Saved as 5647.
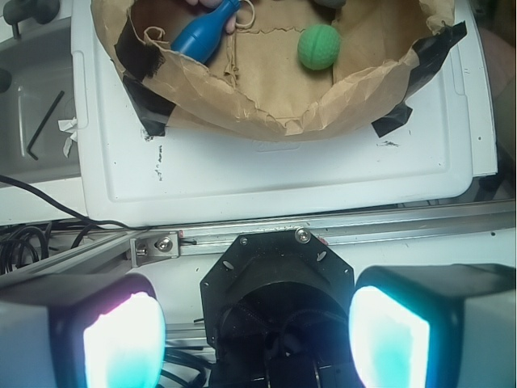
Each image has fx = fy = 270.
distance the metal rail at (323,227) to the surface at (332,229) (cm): 1.1
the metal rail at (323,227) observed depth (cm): 30.7
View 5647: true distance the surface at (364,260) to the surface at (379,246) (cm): 2.4
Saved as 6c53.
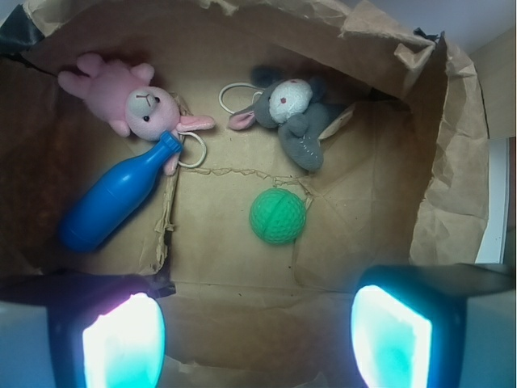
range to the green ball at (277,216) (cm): 17.5
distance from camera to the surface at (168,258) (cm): 20.7
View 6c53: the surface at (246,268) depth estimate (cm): 20.3
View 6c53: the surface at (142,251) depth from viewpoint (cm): 19.8
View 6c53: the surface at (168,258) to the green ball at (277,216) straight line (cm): 9.4
